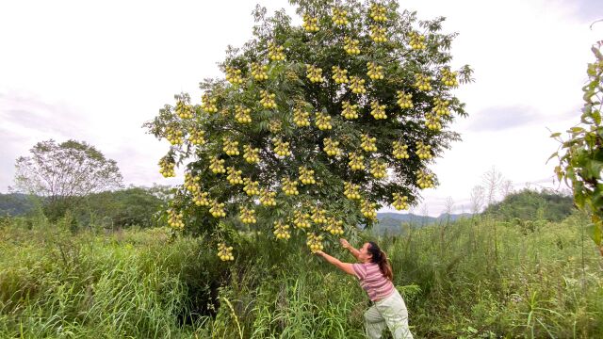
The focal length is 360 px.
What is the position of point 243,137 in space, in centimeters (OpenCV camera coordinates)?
(-75, -41, 472)

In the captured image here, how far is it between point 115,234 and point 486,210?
5505mm

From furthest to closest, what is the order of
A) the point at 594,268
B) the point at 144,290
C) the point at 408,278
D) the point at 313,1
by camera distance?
1. the point at 313,1
2. the point at 408,278
3. the point at 144,290
4. the point at 594,268

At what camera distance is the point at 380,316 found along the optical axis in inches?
147

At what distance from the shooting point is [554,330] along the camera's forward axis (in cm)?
283

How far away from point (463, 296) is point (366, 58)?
122 inches

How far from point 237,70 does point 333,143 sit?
5.37 feet

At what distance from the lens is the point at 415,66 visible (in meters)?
4.88

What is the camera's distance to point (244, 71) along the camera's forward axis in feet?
18.0

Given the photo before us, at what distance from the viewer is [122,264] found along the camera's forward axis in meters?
4.40

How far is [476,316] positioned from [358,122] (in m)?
2.81

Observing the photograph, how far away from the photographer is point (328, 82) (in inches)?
215

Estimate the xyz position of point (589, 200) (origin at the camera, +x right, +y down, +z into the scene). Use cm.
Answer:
(121, 13, 153)

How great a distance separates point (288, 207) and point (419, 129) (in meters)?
2.47

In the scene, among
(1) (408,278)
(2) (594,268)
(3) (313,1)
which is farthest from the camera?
(3) (313,1)

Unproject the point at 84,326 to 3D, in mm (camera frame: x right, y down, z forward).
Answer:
(-2055, 1484, 3432)

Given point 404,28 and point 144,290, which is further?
point 404,28

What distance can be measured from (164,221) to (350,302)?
263 cm

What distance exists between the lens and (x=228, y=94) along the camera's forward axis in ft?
14.8

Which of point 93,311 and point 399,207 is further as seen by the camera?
point 399,207

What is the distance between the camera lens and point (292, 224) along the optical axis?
4.34 m

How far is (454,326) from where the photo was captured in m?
3.63
